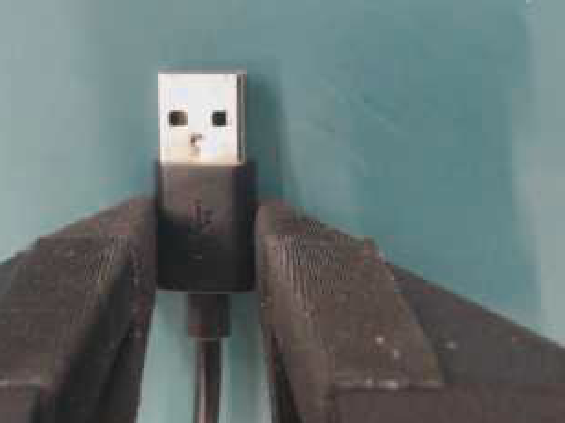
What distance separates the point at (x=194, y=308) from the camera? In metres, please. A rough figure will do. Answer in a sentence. From where the picture was taken, the point at (x=194, y=308) is about 0.17 metres away.
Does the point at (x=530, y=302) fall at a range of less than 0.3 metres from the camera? yes
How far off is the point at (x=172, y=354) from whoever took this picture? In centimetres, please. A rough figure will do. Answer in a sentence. The depth of the point at (x=172, y=354) is 18 centimetres.
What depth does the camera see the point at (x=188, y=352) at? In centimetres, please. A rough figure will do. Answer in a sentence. The point at (x=188, y=352) sits 18 centimetres from the camera.
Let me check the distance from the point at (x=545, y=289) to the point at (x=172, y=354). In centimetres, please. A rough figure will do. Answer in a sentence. The segment joining the point at (x=545, y=289) and the point at (x=172, y=354) has a length of 6 centimetres.
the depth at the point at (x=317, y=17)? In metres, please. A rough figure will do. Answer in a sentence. The distance from the camera to the point at (x=317, y=17) is 0.16 metres.
